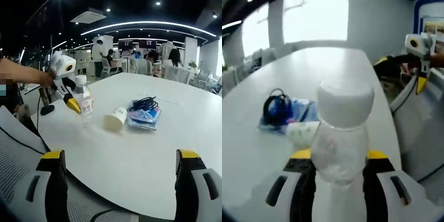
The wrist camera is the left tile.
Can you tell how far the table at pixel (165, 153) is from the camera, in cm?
~23.9 cm
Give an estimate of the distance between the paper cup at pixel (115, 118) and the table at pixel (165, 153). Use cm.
~19.6 cm
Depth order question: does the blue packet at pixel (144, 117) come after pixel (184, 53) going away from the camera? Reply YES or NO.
NO
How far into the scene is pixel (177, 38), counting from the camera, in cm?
~339.5 cm
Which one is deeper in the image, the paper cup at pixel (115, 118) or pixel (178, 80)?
pixel (178, 80)
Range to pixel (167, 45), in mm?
~1717 mm
